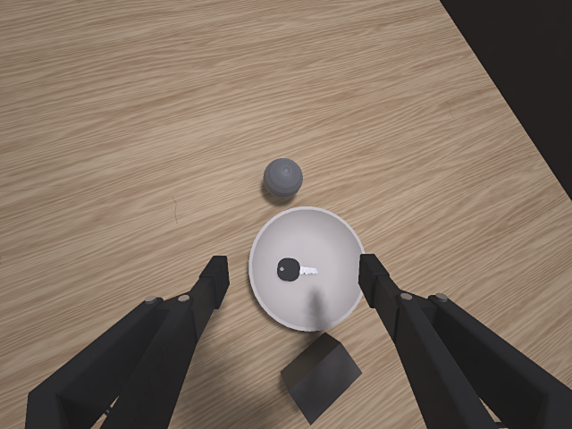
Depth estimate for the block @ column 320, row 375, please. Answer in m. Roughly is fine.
It's roughly 0.19 metres from the lens.
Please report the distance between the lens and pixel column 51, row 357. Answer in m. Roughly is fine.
Roughly 0.20 metres.
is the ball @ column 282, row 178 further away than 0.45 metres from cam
Nope
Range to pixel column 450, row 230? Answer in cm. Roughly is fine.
I'd estimate 29 centimetres.
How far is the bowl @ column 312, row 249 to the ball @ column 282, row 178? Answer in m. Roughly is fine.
They're about 0.08 metres apart.
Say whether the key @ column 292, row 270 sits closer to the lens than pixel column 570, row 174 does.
Yep
